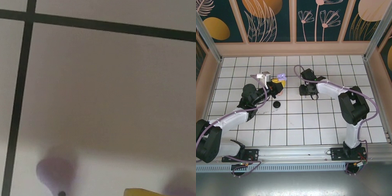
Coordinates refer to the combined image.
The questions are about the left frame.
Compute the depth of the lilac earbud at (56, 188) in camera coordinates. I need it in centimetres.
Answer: Roughly 13.2 cm.
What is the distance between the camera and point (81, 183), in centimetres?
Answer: Roughly 13.3 cm from the viewpoint.
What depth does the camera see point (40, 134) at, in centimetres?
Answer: Maybe 13.1 cm.
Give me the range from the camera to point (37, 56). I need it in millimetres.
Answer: Depth: 129 mm.
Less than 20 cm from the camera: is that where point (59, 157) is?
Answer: Yes.
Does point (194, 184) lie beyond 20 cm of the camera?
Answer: No.
